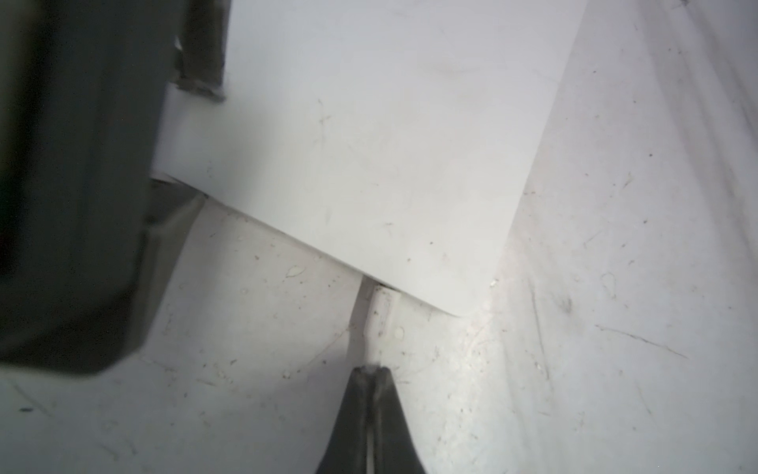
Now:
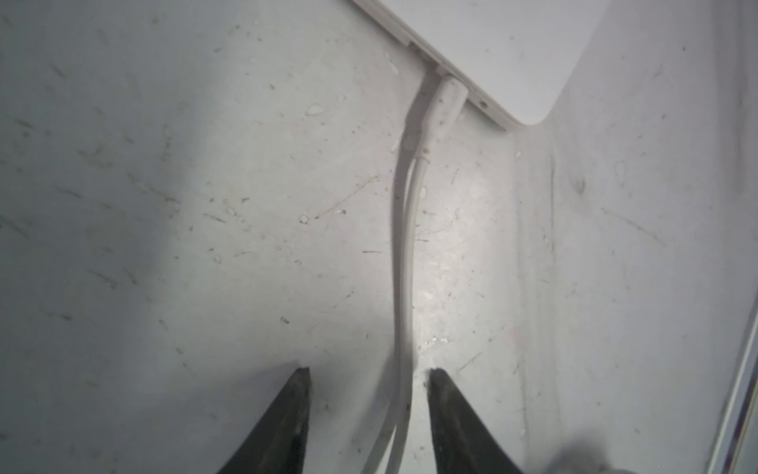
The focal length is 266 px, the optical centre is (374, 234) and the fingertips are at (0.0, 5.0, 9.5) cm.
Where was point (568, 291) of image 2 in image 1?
[575, 422]
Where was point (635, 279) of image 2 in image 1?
[653, 400]
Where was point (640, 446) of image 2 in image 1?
out of view
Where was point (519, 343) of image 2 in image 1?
out of view
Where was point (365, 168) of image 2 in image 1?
[342, 317]
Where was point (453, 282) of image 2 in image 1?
[441, 425]
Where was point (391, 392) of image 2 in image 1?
out of view
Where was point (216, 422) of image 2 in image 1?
out of view
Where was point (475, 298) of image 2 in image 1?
[468, 440]
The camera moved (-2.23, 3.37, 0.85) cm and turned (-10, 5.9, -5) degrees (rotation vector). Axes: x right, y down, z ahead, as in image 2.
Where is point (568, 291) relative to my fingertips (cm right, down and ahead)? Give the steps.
Match in image 1: (575, 422)
Lens distortion: small
Without the rotation = (575, 422) rotated by (10, -5.9, 5) degrees = (506, 363)
Parallax in y = 363 - 291 = 72 px
Pixels from centre = 363 - 234 = 129 px
Depth = (focal length × move down - pixels from centre × move ahead) / parallax = (266 × 3.37 - 129 × 0.85) / 72 = (896.42 - 109.65) / 72 = 786.77 / 72 = 10.9 cm
Right of the camera = (x - centre x) × depth / focal length = (568 - 374) × 10.9 / 266 = 7.9 cm
Down from the camera = (y - centre y) × depth / focal length = (291 - 234) × 10.9 / 266 = 2.3 cm
From the fingertips = (right, down, depth) - fingertips = (7.9, 2.3, 10.9) - (0.0, 5.0, 9.5) = (7.9, -2.7, 1.4) cm
Between the fingers? no
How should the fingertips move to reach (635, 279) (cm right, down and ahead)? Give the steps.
Match in image 1: (653, 400)
Lens distortion: small
Without the rotation = (653, 400) rotated by (10, -5.9, 5) degrees = (570, 348)
Parallax in y = 348 - 279 = 69 px
Pixels from centre = 348 - 234 = 114 px
Depth = (focal length × move down - pixels from centre × move ahead) / parallax = (266 × 3.37 - 114 × 0.85) / 69 = (896.42 - 96.9) / 69 = 799.52 / 69 = 11.6 cm
Right of the camera ≈ 11.4 cm
Down from the camera ≈ 1.8 cm
From the fingertips = (right, down, depth) - fingertips = (11.4, 1.8, 11.6) - (0.0, 5.0, 9.5) = (11.4, -3.2, 2.1) cm
Between the fingers? no
